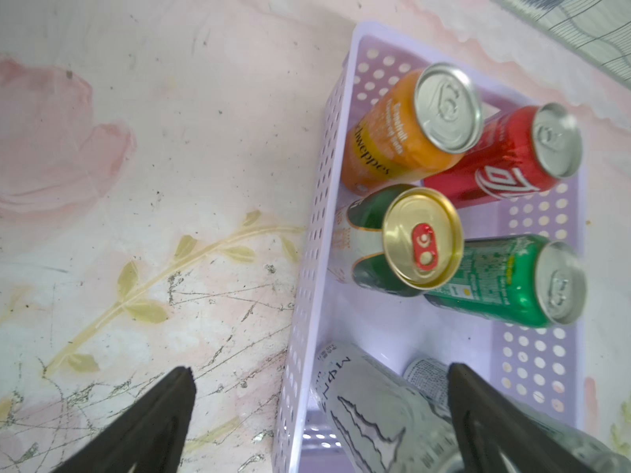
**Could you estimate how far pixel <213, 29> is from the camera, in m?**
Pixel <213, 29> sits about 0.237 metres away.

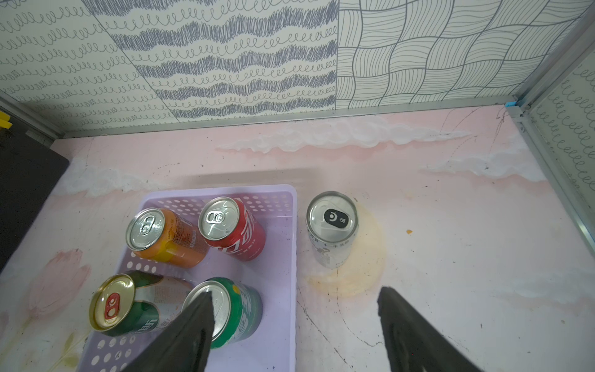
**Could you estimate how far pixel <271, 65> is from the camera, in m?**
Pixel <271, 65> sits about 0.418 metres away.

